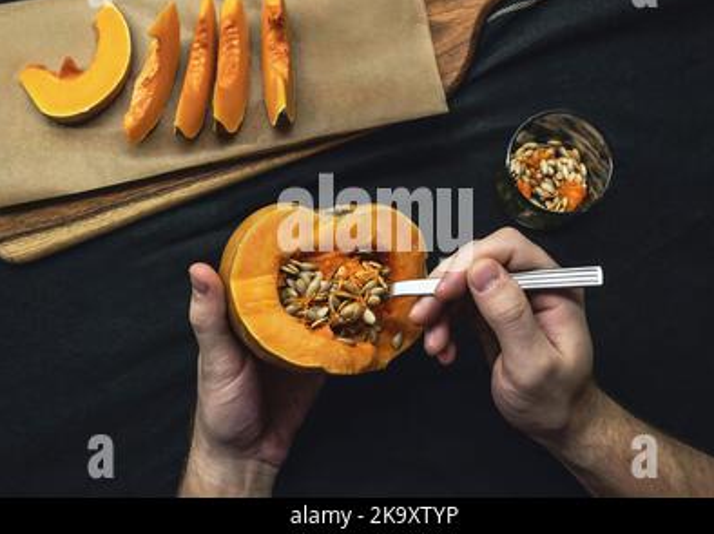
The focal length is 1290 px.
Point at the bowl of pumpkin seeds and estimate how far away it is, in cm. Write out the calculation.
Pixel: (553, 169)
Endpoints: (515, 219), (589, 123)
Size in the image = sqrt((589 - 515)^2 + (219 - 123)^2) = 121 px
Real size: about 9.3 cm
Distance from the camera = focal length * real size / size in the image = 1290 * 9.3 / 121 = 99.1 cm
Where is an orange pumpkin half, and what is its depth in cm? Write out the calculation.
Pixel: (328, 277)
Endpoints: (223, 281), (421, 277)
Size in the image = sqrt((421 - 223)^2 + (281 - 277)^2) = 198 px
Real size: about 13.3 cm
Distance from the camera = focal length * real size / size in the image = 1290 * 13.3 / 198 = 86.7 cm
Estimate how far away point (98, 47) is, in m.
0.985
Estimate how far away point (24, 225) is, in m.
0.979
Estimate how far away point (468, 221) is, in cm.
101.8
